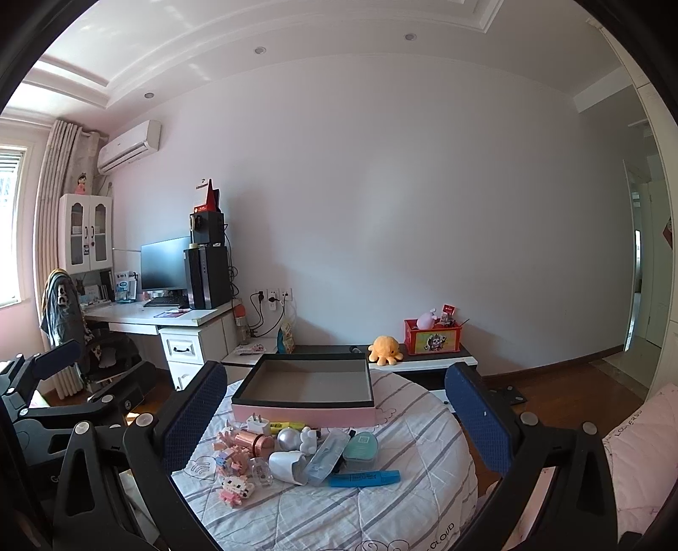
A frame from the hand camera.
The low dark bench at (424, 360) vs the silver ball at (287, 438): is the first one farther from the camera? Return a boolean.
True
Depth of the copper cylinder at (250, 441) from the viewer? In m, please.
Seen from the camera, the copper cylinder at (250, 441) lies at a depth of 0.360 m.
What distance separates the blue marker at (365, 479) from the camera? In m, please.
From the lens, the blue marker at (365, 479) is about 0.304 m away.
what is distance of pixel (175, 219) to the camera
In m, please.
In this image, the depth of pixel (175, 219) is roughly 1.713 m.
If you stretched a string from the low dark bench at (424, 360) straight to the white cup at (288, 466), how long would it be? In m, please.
The straight-line distance between the low dark bench at (424, 360) and the white cup at (288, 466) is 1.233 m.
